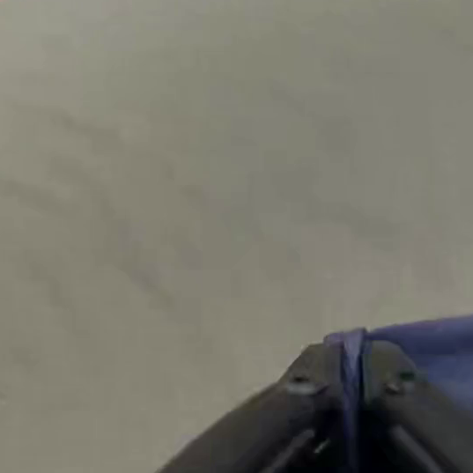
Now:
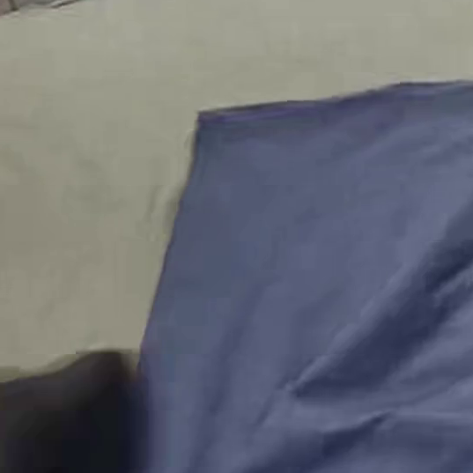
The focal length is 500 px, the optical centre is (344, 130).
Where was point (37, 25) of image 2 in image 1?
[54, 1]
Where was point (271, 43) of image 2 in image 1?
[392, 7]
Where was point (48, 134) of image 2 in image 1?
[91, 215]
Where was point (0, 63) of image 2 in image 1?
[13, 69]
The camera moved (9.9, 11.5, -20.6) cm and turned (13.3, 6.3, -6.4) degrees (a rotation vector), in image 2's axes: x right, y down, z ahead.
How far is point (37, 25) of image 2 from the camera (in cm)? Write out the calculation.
Same point in image 1: (54, 1)
Lens distortion: too large to triangulate
Depth ≈ 92.2 cm
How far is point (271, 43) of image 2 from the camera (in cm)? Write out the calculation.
Same point in image 1: (392, 7)
Lens distortion: small
With the camera's turn undone = (392, 7) rotated by (-13.3, -6.3, 6.4) degrees = (343, 129)
Disparity in y = 129 - 43 = 86 px
Pixels from centre = 129 - 130 = -1 px
Depth = (focal length × move down - pixels from centre × move ahead) / disparity = (500 × 11.5 - (-1) × (-20.6)) / 86 = (5750 - 20.6) / 86 = 5729.4 / 86 = 66.6 cm
